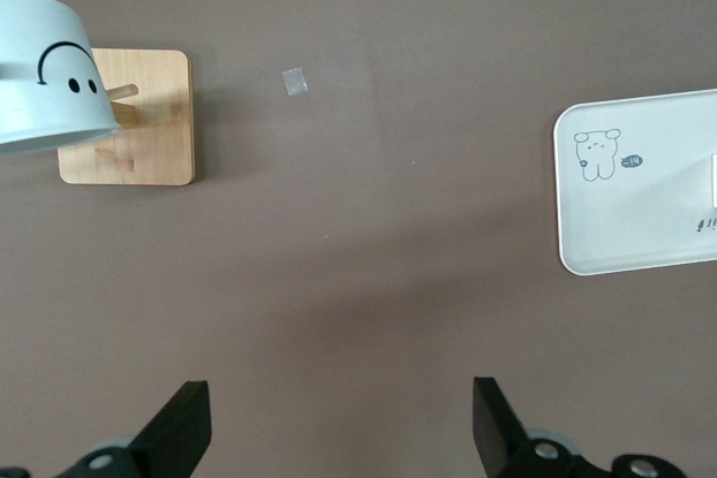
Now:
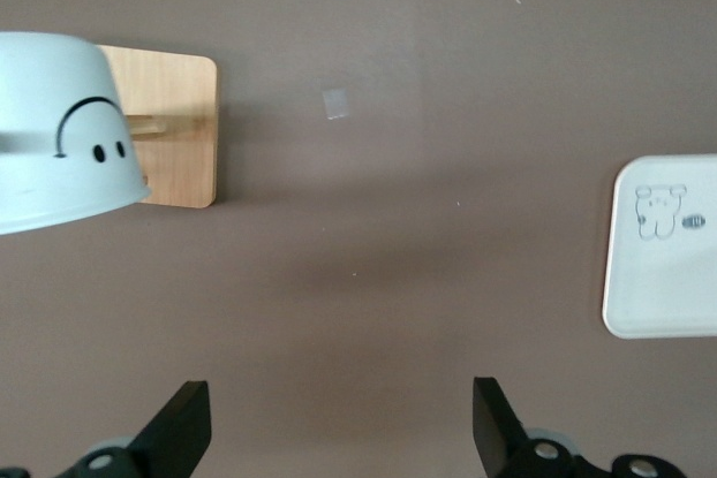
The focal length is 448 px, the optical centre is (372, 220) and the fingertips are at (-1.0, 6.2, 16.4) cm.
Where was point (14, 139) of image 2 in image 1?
[5, 69]
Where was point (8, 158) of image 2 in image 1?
[3, 83]
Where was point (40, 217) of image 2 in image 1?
[27, 130]
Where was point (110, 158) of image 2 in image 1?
[84, 90]
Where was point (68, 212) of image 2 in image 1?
[50, 127]
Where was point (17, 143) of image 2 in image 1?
[8, 71]
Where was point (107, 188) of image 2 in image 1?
[82, 113]
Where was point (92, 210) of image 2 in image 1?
[70, 127]
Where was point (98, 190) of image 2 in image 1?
[75, 114]
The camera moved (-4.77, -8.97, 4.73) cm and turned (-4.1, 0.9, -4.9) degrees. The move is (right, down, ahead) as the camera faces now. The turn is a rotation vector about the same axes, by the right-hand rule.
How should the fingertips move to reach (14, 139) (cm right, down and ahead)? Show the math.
In image 1: (5, 69)
Lens distortion: small
With the camera's turn undone = (5, 69) rotated by (4.1, -0.9, 4.9) degrees = (-2, -3)
Disparity in y = -3 - 139 = -142 px
Pixels from centre = -3 - 220 = -223 px
Depth = (focal length * move down - pixels from centre * move ahead) / disparity = (448 * (-8.97) - (-223) * 4.73) / (-142) = (-4018.56 - (-1054.79)) / (-142) = -2963.77 / (-142) = 20.9 cm
Right of the camera ≈ -16.9 cm
Down from the camera ≈ -3.8 cm
From the fingertips = (right, down, depth) - fingertips = (-16.9, -3.8, 20.9) - (-1.0, 6.2, 16.4) = (-15.9, -10.0, 4.5) cm
Between the fingers? no
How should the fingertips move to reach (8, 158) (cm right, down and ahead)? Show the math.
In image 1: (3, 83)
Lens distortion: small
With the camera's turn undone = (3, 83) rotated by (4.1, -0.9, 4.9) degrees = (-4, 12)
Disparity in y = 12 - 158 = -146 px
Pixels from centre = 12 - 220 = -208 px
Depth = (focal length * move down - pixels from centre * move ahead) / disparity = (448 * (-8.97) - (-208) * 4.73) / (-146) = (-4018.56 - (-983.84)) / (-146) = -3034.72 / (-146) = 20.8 cm
Right of the camera ≈ -17.1 cm
Down from the camera ≈ -2.9 cm
From the fingertips = (right, down, depth) - fingertips = (-17.1, -2.9, 20.8) - (-1.0, 6.2, 16.4) = (-16.1, -9.1, 4.4) cm
Between the fingers? no
